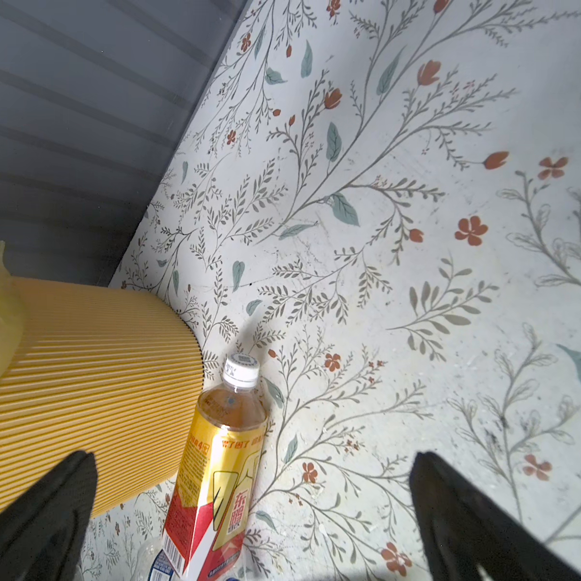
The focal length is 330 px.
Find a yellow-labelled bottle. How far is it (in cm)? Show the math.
Pixel: (207, 513)
Endpoints: (181, 460), (256, 476)
Span in pixels = √((256 - 181)² + (476 - 460)²) = 77 px
Real span ≈ 6.5 cm
Distance from the camera = focal length · real span / span in pixels = 330 · 6.5 / 77 = 27.9 cm
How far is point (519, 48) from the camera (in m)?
0.184
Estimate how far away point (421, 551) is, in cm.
20.8
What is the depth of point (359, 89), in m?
0.253
